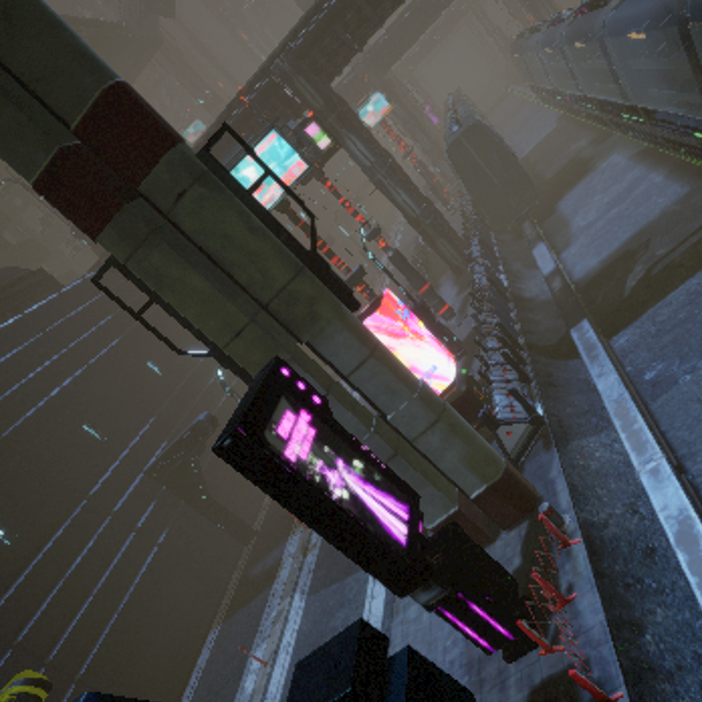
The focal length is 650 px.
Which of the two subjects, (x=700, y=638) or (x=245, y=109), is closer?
(x=700, y=638)

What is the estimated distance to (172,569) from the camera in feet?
78.4

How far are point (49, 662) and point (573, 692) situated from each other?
15.7 m

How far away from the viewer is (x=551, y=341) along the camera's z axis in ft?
66.9

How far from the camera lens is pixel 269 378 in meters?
9.61

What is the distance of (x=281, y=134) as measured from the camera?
19822 millimetres

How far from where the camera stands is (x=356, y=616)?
15326mm

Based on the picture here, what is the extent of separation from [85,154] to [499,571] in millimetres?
9467

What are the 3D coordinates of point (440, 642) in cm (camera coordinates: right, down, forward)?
(174, 574, 1187)

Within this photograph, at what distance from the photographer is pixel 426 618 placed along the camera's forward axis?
42.2ft

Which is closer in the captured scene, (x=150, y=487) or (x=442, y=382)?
(x=442, y=382)

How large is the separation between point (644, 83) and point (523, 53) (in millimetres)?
25464

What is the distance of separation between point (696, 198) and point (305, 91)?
17449 millimetres

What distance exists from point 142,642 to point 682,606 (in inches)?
692

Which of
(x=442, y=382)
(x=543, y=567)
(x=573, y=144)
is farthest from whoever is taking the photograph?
(x=573, y=144)

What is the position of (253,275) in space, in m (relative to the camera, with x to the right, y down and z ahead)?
(-1.52, -1.15, 11.58)

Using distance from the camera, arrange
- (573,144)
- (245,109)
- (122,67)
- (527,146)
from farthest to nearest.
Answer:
(122,67) > (527,146) > (573,144) > (245,109)

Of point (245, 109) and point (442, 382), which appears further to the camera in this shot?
point (245, 109)

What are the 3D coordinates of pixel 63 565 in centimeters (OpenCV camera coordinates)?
(-871, 680, 2095)

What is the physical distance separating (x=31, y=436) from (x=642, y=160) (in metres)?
26.3

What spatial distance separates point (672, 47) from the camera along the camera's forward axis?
16.7 meters

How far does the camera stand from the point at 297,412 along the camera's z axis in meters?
9.72

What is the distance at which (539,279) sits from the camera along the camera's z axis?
1043 inches
